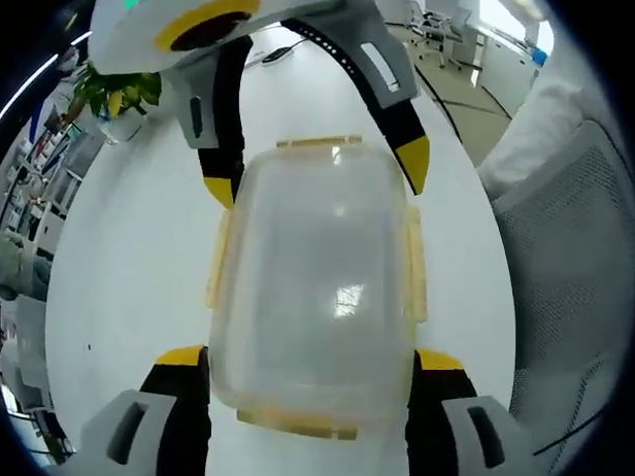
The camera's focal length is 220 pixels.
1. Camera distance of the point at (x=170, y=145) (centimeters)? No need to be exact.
33 centimeters
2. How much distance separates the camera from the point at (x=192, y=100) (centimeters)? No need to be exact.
8 centimeters
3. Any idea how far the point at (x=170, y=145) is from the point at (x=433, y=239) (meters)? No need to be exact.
0.46 meters
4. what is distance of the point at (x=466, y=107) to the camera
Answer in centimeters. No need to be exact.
127 centimeters
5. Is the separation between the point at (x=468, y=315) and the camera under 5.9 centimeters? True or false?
false
